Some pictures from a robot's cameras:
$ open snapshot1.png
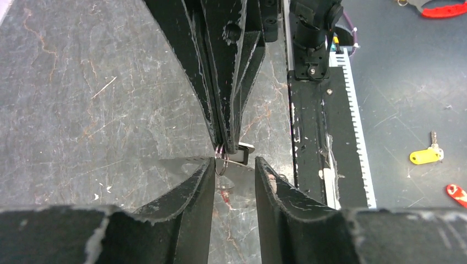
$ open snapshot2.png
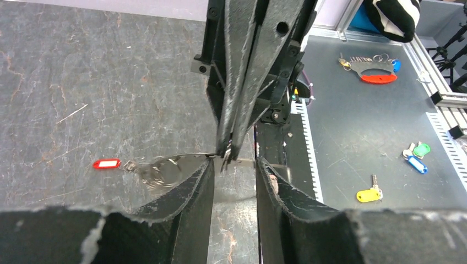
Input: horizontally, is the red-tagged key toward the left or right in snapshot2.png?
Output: left
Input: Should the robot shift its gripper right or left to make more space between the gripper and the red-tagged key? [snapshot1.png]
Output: left
